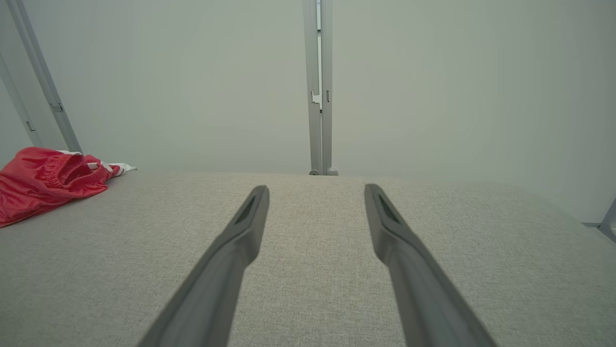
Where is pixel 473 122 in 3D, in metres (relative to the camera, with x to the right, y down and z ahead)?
(0.493, -0.153, 0.707)

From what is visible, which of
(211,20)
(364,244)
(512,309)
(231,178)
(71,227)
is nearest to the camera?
(512,309)

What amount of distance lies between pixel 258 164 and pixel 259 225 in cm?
80.0

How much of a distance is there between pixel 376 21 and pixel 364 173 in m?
0.453

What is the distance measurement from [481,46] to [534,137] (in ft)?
1.061

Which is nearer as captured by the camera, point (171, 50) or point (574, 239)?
point (574, 239)

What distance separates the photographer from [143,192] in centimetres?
45.8

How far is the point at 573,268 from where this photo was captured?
0.855 feet

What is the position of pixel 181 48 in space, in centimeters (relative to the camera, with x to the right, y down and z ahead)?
(-39.4, -39.1, 73.5)

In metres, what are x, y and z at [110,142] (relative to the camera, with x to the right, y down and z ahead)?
(-0.776, -0.121, 0.921)

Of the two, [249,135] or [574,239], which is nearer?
[574,239]

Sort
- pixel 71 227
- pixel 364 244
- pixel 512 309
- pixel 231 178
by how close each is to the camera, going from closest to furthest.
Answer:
1. pixel 512 309
2. pixel 364 244
3. pixel 71 227
4. pixel 231 178

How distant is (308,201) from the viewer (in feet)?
1.310

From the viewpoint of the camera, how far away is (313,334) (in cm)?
21.2

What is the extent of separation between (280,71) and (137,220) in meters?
0.556

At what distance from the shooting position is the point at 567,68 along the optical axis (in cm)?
60.9

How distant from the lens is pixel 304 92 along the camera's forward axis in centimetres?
74.4

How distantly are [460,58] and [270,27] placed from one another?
21.06 inches

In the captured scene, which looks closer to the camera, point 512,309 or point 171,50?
point 512,309

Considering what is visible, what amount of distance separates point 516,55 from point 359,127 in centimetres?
45.2

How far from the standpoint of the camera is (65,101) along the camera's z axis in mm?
872

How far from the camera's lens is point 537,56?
0.612 metres

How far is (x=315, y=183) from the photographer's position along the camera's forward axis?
0.475 metres
